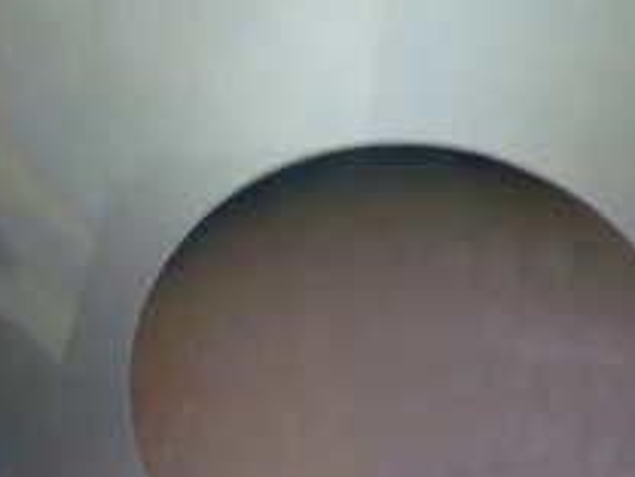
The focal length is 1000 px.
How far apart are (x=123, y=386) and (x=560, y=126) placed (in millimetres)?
40

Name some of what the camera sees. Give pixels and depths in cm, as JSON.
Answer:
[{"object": "phone", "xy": [438, 340], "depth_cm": 7.7}]

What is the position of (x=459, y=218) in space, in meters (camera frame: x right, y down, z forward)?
(0.011, -0.001, 0.074)

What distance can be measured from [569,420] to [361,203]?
0.94 inches

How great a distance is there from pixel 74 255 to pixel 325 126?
0.072ft

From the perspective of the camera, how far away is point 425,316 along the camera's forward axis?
7.6 centimetres

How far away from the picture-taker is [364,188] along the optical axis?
75mm

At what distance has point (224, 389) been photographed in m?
0.08

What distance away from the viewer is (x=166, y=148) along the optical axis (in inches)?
3.00

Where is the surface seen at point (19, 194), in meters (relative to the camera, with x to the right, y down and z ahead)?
(-0.022, -0.003, 0.079)

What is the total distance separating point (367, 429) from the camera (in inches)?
3.14

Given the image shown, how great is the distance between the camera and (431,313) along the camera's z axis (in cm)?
7.6

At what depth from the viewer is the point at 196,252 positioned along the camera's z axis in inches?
3.06

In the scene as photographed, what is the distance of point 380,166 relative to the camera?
7.4 cm
